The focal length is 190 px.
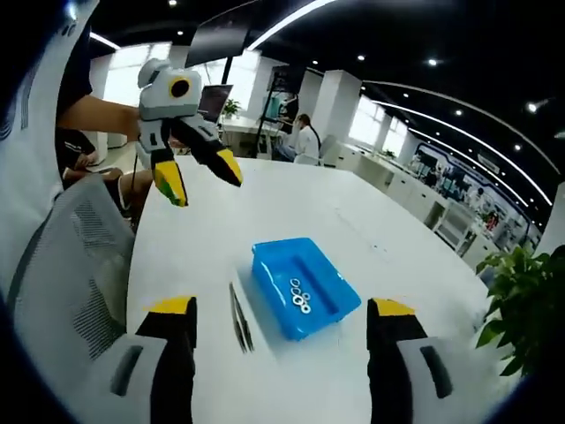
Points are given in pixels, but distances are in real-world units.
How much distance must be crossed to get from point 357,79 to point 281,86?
308.0cm

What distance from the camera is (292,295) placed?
298mm

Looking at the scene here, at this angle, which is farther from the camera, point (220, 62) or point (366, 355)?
point (220, 62)

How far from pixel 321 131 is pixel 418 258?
4.05 metres

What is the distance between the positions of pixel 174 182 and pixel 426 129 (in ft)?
23.48

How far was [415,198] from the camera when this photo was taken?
2.11 meters

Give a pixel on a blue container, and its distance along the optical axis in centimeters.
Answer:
(305, 284), 32.6 centimeters

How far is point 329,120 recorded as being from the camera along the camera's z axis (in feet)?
12.41

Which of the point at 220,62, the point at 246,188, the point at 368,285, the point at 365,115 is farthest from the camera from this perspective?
the point at 365,115

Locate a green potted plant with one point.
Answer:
[521, 292]

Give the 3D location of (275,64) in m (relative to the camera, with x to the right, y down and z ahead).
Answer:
(-0.206, -3.578, 3.317)

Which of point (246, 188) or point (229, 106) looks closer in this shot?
point (246, 188)

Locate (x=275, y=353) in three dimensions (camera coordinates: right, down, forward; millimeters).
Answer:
(-12, 189, 204)

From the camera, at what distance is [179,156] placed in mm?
730

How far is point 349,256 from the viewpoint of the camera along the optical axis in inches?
17.14

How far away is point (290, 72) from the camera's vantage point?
1.57 m

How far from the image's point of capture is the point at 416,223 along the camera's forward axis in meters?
0.80

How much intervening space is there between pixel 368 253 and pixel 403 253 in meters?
0.16

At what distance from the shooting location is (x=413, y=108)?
138.93 inches

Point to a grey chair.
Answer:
[80, 256]
